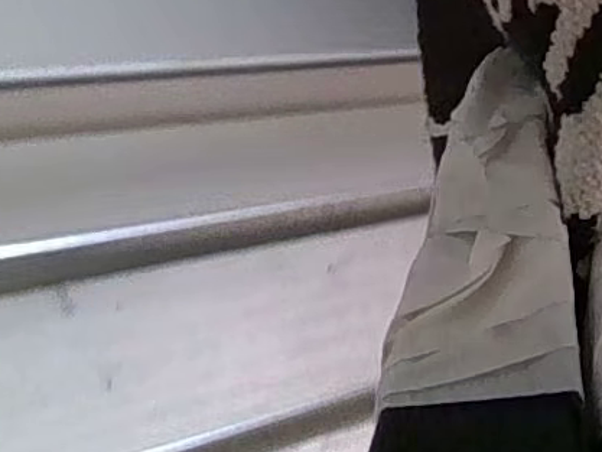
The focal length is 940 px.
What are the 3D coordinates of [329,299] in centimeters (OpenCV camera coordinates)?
(0.7, 1.6, 21.0)

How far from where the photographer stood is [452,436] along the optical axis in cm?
8.5

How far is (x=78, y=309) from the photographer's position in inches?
7.25

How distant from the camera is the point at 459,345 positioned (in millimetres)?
92

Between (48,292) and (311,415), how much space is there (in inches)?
2.46

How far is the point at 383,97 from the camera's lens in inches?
8.31

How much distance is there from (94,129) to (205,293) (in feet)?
0.13

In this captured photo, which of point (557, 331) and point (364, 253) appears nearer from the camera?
point (557, 331)

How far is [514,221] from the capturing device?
10.0 centimetres

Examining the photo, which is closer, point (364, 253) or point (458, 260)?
point (458, 260)

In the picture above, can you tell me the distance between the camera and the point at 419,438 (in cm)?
8.5

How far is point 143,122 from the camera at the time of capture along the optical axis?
18.6 centimetres

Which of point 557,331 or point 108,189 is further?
point 108,189

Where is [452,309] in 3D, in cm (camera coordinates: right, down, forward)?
(1.5, 0.8, 9.4)

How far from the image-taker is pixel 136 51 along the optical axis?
0.18 m

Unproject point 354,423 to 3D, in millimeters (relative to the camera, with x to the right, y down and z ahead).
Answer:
(13, 43, 211)

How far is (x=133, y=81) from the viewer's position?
185mm

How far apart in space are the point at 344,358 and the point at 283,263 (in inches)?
1.06

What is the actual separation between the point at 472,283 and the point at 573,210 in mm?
18
